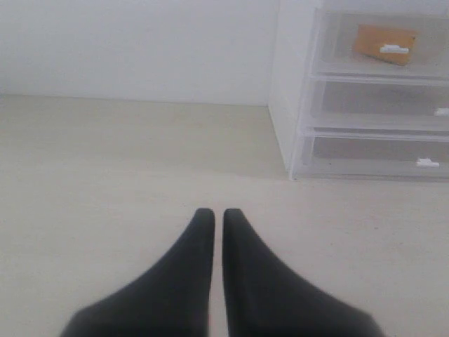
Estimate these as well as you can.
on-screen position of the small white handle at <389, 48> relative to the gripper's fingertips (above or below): Above.
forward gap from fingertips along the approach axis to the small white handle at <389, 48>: 30.9 cm.
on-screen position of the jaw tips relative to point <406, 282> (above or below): Above.
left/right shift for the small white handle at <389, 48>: Right by 18.5 cm.
